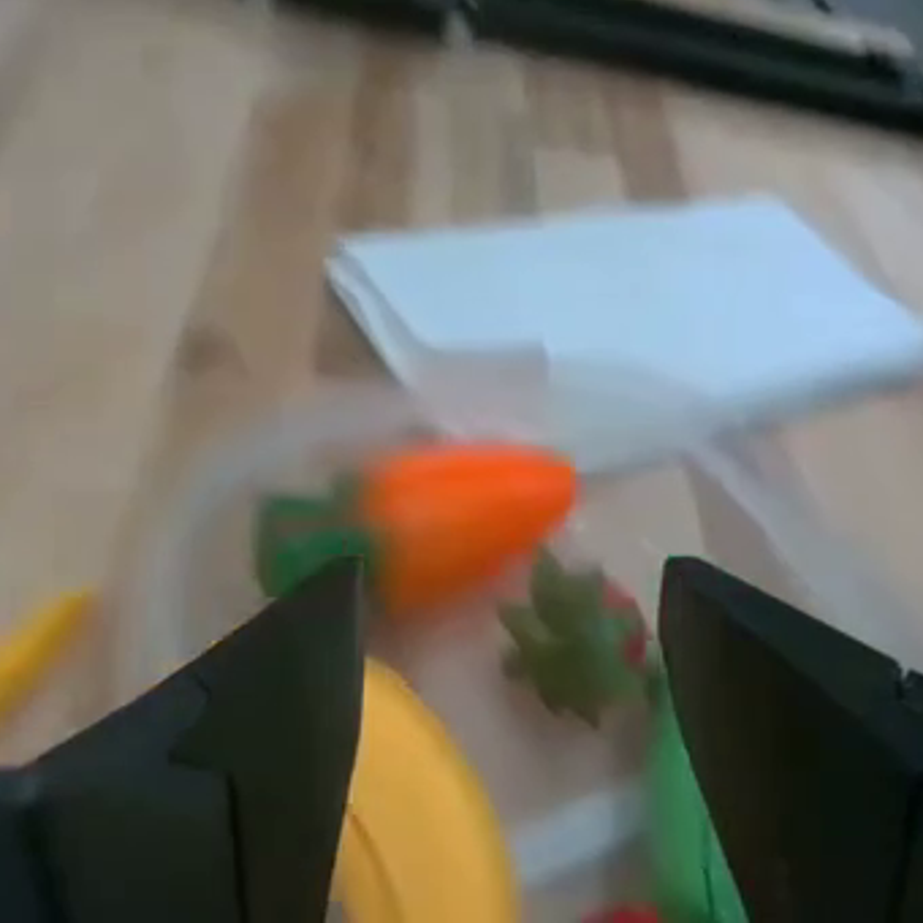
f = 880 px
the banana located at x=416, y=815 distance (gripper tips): 7.6 centimetres
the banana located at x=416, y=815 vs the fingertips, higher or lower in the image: lower
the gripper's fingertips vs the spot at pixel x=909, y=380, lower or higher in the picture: lower
